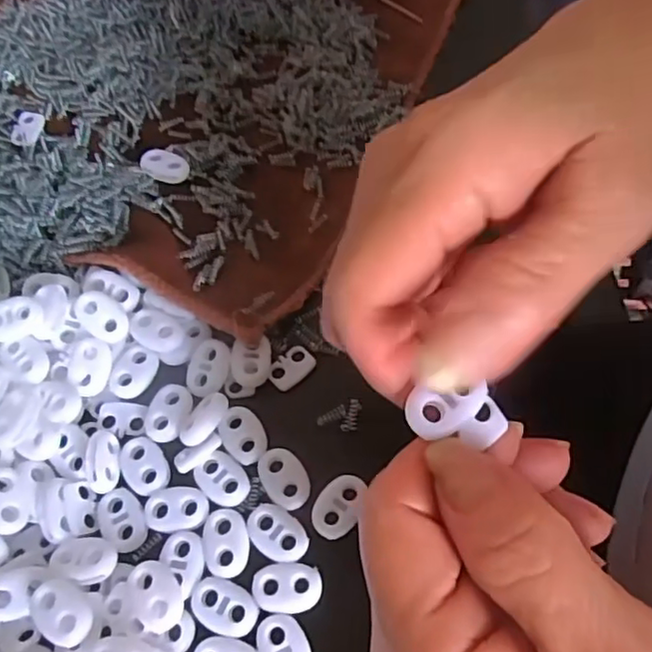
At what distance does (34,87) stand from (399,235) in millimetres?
267

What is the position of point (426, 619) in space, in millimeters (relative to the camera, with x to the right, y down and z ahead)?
(21, 62, 131)

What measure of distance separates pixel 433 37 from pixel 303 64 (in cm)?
7.0

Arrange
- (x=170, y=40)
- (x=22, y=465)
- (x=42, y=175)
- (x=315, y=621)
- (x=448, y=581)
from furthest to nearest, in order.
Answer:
(x=170, y=40) > (x=42, y=175) > (x=22, y=465) > (x=315, y=621) > (x=448, y=581)

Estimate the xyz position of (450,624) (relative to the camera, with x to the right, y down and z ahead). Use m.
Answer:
(0.026, 0.062, 0.130)

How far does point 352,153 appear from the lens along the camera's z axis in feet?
0.942

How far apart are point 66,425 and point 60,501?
0.092 ft

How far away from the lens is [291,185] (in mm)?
284

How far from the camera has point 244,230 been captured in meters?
0.274

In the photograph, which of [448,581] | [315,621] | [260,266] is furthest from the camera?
[260,266]

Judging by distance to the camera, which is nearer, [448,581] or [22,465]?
[448,581]

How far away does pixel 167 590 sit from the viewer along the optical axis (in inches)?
7.89

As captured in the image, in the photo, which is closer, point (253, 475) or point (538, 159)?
point (538, 159)

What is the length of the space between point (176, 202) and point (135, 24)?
0.120 metres

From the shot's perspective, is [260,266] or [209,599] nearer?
[209,599]

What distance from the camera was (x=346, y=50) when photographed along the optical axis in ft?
1.038

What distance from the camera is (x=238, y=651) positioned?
19.6 cm

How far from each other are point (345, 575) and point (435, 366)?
10.3cm

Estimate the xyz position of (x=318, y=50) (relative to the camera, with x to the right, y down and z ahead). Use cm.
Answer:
(-0.4, -13.8, 31.7)

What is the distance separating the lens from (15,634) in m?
0.202

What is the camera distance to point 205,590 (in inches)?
8.09

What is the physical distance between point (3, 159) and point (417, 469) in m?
0.255

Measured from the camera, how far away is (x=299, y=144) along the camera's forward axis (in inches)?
11.50
